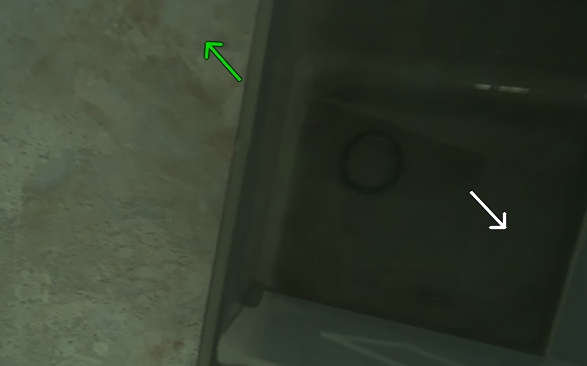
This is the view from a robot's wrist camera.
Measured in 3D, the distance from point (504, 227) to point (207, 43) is 9 cm.
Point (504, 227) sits 12 cm from the camera.
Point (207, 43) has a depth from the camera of 13 cm.
